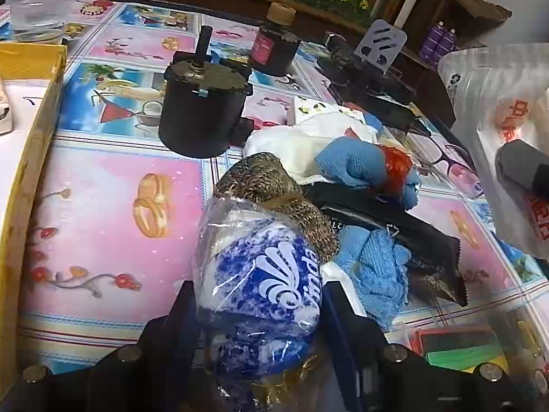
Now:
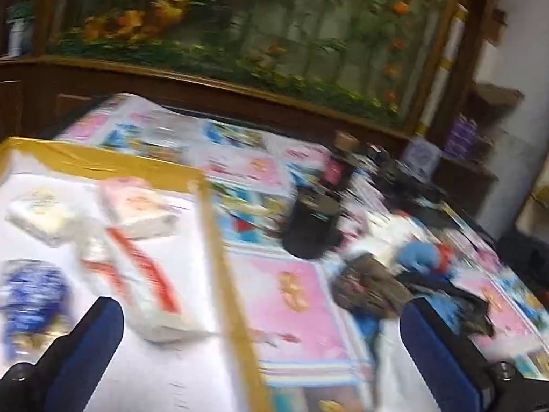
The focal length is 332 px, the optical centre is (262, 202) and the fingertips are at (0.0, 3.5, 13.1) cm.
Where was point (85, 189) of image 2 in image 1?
out of view
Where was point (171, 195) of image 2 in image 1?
[26, 84]
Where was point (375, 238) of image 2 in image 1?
[293, 130]
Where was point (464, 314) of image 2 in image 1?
[414, 258]
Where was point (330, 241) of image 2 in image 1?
[228, 132]
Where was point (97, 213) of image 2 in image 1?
out of view
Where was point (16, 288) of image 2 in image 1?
out of view
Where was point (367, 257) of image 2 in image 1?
[259, 157]
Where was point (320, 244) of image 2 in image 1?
[211, 136]
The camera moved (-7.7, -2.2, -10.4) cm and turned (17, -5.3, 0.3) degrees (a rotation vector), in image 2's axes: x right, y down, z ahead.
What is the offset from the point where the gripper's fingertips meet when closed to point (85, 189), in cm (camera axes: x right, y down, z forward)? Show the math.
Match in image 1: out of view, so can't triangulate
Estimated depth: about 31.6 cm
Right of the camera: about -18.8 cm
Down from the camera: about -1.4 cm
Offset = (right, down, depth) - fingertips = (-18.8, -1.4, 31.6) - (0.0, 3.5, 13.1) = (-18.8, -4.9, 18.5) cm
Would the fingertips close on that exact spot? no
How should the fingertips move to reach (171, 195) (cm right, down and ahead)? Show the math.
Match in image 1: (26, 84)
Lens distortion: too large to triangulate
Estimated depth: about 36.5 cm
Right of the camera: about -10.2 cm
Down from the camera: about -0.8 cm
Offset = (right, down, depth) - fingertips = (-10.2, -0.8, 36.5) - (0.0, 3.5, 13.1) = (-10.2, -4.3, 23.4) cm
Would the fingertips close on that exact spot? no
